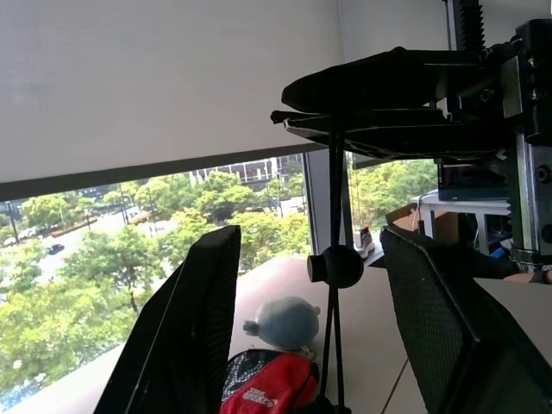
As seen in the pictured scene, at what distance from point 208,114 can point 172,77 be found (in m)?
0.09

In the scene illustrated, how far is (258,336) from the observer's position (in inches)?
17.54

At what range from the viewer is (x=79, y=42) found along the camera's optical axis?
1.552ft

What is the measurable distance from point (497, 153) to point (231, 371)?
0.37 metres

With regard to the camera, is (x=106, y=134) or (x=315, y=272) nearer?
(x=315, y=272)

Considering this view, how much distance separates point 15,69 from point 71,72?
0.06 meters

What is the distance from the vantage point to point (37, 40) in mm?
439

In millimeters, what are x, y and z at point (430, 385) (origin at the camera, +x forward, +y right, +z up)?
(69, 31, -37)

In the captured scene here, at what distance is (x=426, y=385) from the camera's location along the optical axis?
7.1cm

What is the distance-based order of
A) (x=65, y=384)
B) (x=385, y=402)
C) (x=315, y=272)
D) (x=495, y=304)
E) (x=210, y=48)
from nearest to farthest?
(x=495, y=304), (x=315, y=272), (x=385, y=402), (x=65, y=384), (x=210, y=48)

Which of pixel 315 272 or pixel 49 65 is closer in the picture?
pixel 315 272

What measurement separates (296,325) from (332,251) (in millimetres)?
325

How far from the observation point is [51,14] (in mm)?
452

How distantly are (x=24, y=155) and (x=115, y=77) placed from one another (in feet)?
0.57

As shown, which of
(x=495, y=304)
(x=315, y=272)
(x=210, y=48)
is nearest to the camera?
(x=495, y=304)

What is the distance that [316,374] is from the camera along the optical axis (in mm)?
379

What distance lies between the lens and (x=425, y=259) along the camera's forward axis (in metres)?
0.07

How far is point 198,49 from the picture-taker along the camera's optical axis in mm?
620

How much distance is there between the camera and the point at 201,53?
24.56 inches

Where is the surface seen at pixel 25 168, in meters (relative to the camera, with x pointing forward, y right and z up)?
(0.419, -0.314, 0.049)

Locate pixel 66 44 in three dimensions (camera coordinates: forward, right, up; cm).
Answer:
(46.2, -28.9, 22.5)

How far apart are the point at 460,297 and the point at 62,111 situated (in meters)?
0.53

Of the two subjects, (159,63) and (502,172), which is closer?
(502,172)
